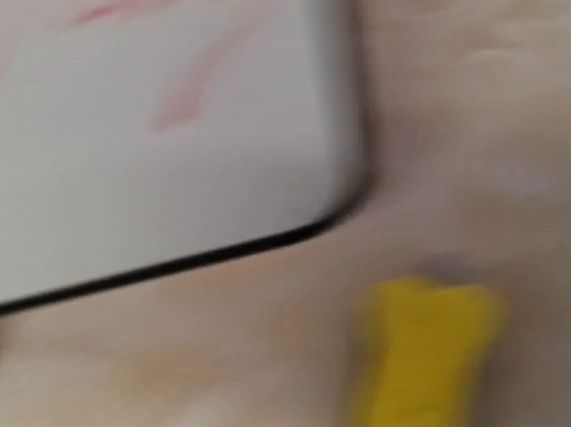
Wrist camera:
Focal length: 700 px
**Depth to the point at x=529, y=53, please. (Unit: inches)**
Around 9.8 in.

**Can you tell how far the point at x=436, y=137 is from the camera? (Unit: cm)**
Depth: 24.2 cm.

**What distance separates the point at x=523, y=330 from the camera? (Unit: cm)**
Somewhere near 21.9 cm.

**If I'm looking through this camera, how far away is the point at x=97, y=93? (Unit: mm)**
Close to 169 mm.

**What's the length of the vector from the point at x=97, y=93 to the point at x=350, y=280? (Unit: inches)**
About 4.1 in.

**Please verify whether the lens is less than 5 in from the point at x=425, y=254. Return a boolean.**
False

